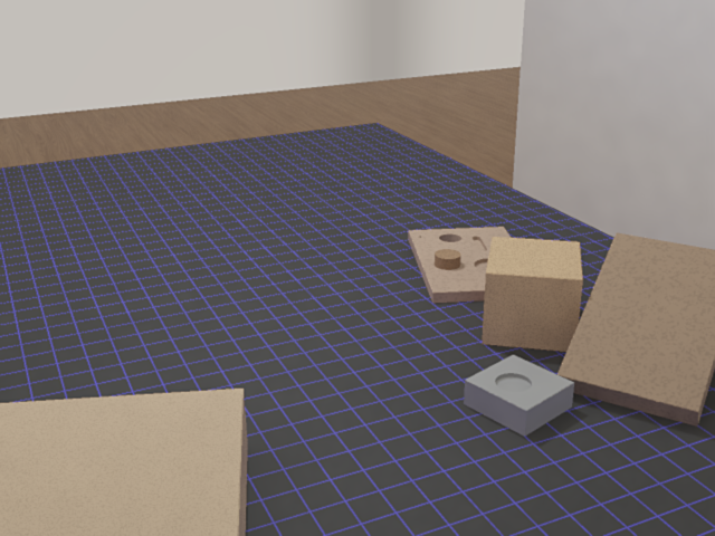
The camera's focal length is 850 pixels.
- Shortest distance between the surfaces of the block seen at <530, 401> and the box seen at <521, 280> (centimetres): 5.4
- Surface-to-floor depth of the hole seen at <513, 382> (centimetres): 0.4
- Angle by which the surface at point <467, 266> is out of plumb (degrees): 89
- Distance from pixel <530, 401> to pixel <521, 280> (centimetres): 13.2
